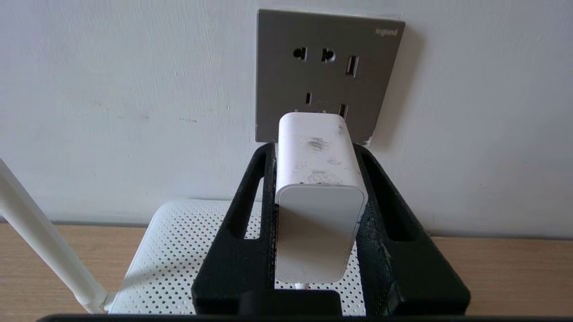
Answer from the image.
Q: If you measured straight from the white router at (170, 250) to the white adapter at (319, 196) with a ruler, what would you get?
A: 17.6 cm
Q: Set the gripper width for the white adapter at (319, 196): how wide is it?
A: 2.8 cm
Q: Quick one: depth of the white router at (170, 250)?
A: 22.0 cm
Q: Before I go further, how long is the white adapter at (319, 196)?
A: 6.7 cm
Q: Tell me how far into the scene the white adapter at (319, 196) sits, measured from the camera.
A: 8.5 cm
